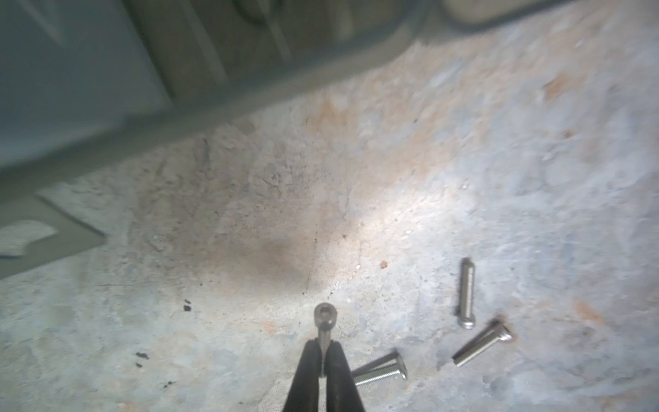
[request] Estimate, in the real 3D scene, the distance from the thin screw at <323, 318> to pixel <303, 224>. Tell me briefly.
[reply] Somewhere around 3.6 cm.
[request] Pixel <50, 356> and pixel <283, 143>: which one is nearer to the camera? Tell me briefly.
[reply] Pixel <283, 143>, it seems.
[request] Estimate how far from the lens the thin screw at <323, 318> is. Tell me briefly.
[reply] Maybe 8.9 cm.
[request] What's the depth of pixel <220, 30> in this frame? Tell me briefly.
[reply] Looks like 7.1 cm.
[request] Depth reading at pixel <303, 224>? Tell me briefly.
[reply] Pixel <303, 224> sits about 10.0 cm away.
